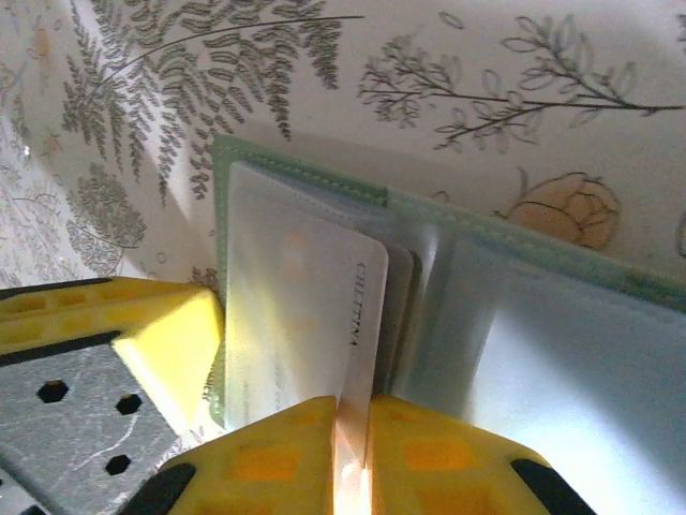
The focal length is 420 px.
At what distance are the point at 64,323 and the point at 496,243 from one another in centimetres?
11.3

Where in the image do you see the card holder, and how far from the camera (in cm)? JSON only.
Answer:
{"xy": [281, 161], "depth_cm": 11.4}

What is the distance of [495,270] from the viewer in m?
0.08

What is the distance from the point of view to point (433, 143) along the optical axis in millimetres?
88

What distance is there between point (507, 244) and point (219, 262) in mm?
96

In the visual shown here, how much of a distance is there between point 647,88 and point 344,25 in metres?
0.06

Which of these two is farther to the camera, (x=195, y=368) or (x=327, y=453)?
(x=195, y=368)

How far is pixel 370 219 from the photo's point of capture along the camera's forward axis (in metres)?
0.09

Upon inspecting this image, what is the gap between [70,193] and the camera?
0.20 meters

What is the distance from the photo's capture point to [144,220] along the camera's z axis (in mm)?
164

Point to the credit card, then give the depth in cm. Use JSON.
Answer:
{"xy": [306, 311], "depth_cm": 10.2}

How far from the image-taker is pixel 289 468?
0.07m

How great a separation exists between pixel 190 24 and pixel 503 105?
99mm

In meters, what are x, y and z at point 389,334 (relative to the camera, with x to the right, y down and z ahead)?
(0.009, 0.016, 0.087)

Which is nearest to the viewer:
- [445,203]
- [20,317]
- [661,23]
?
[661,23]

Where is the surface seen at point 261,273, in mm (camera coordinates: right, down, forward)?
(-23, 4, 115)

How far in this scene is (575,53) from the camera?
0.07 metres

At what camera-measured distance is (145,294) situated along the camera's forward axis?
0.13 metres

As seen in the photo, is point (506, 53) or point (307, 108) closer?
point (506, 53)
